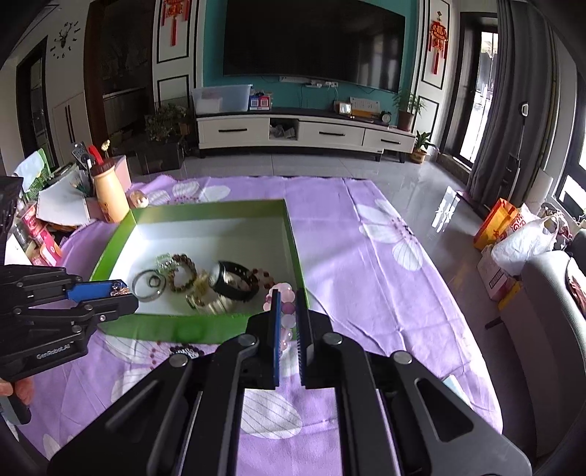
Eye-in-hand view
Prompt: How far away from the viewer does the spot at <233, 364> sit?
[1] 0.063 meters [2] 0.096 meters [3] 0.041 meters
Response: 1

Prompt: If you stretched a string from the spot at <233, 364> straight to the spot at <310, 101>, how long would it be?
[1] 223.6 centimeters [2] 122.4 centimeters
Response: 1

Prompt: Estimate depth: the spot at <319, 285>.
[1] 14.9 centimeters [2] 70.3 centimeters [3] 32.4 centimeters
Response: 3

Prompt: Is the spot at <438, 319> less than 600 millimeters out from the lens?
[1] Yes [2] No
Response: 1

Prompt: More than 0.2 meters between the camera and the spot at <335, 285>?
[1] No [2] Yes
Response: 2

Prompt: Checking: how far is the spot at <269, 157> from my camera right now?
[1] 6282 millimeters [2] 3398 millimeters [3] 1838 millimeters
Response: 3

